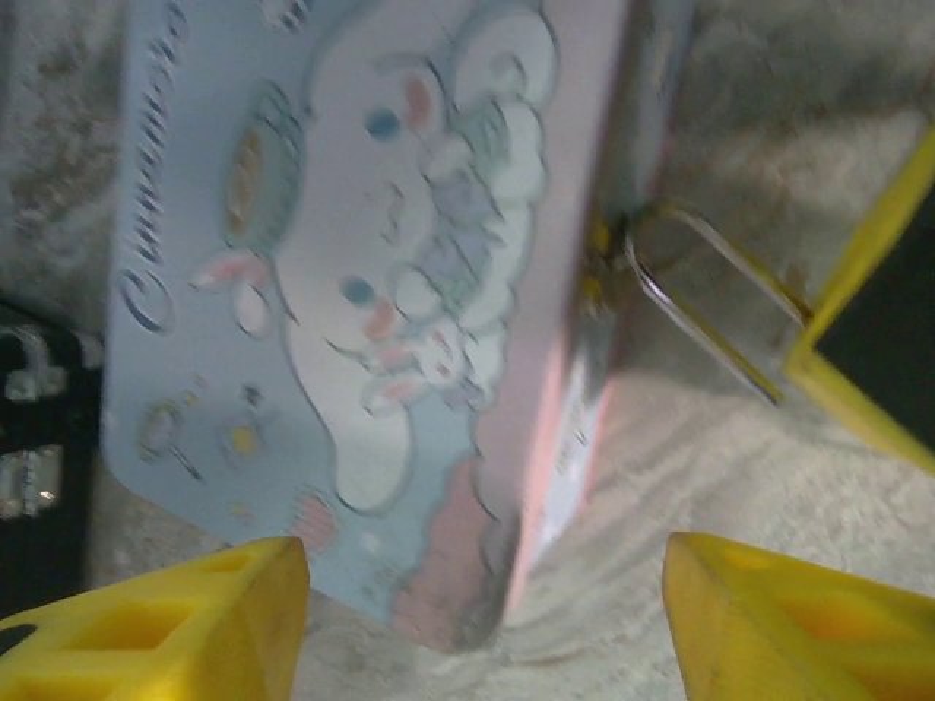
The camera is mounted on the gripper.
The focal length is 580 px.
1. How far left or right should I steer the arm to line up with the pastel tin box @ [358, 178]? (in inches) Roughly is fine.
1 in left
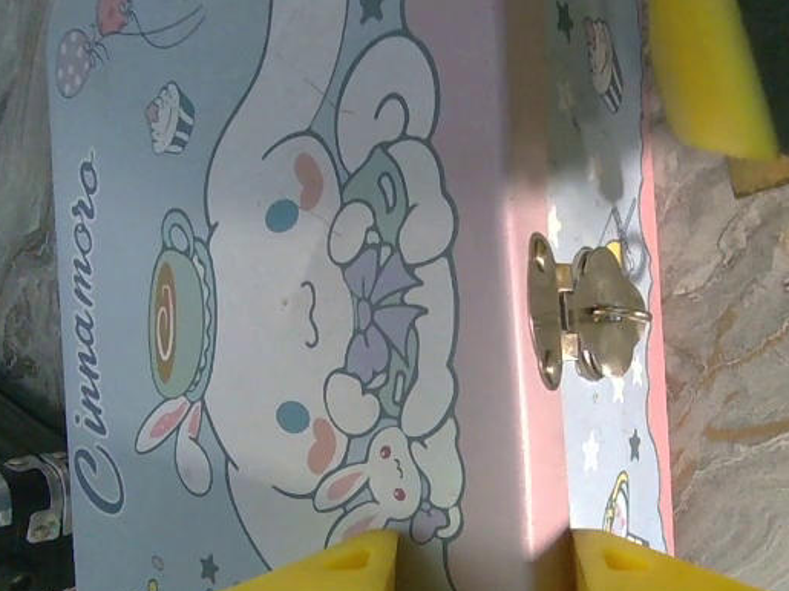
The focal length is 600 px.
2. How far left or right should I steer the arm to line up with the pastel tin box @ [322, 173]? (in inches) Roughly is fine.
1 in left
